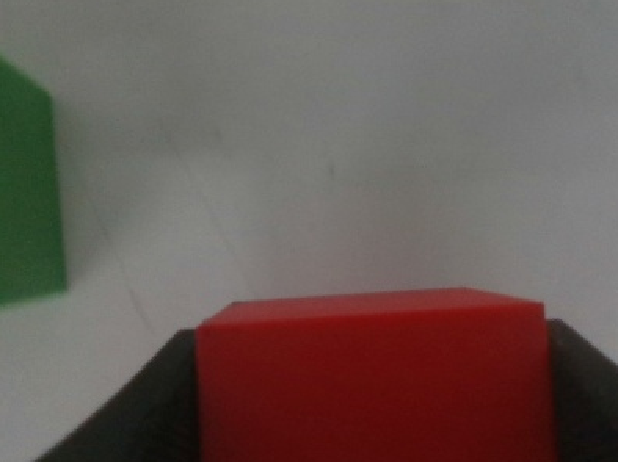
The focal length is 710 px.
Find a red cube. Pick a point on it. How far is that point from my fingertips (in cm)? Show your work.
Where the fingertips would meet: pixel (372, 383), depth: about 11.9 cm
Red cube: pixel (383, 386), depth: about 10.6 cm
Ahead = object depth - fingertip depth = 10.6 - 11.9 = -1.3 cm
Right of the fingertips: about 0.1 cm
Down from the fingertips: about -0.3 cm
Distance = sqrt(ahead^2 + right^2 + down^2) = sqrt((-1.3)^2 + 0.1^2 + (-0.3)^2) = 1.3 cm
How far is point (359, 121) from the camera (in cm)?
18.8
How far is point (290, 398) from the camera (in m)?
0.105
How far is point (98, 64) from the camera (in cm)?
17.9
